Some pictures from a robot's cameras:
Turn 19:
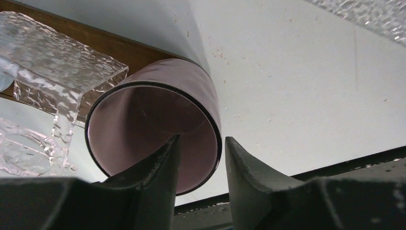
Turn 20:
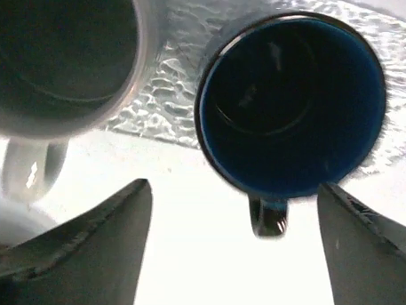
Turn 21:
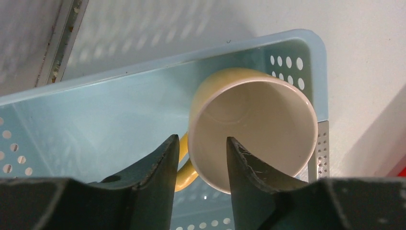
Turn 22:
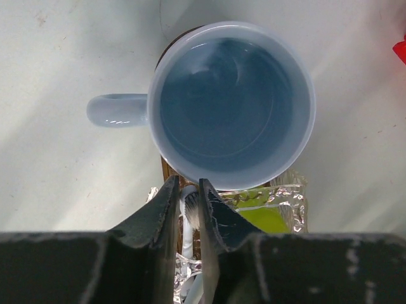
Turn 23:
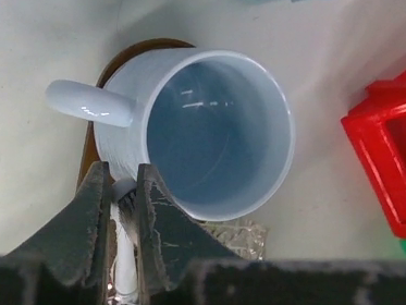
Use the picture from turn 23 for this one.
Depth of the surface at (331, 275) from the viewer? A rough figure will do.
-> 4 cm.
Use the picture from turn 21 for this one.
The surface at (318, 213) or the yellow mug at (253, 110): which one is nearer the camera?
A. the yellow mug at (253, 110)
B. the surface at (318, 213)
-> B. the surface at (318, 213)
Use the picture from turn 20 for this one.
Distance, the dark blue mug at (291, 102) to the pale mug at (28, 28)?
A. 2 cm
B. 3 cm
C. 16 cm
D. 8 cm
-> C. 16 cm
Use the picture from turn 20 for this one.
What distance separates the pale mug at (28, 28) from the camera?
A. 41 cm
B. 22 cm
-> B. 22 cm
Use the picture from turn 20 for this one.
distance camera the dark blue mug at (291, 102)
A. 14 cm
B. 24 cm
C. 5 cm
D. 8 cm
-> B. 24 cm
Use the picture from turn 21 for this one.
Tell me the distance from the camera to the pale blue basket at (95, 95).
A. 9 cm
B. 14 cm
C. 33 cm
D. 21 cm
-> D. 21 cm
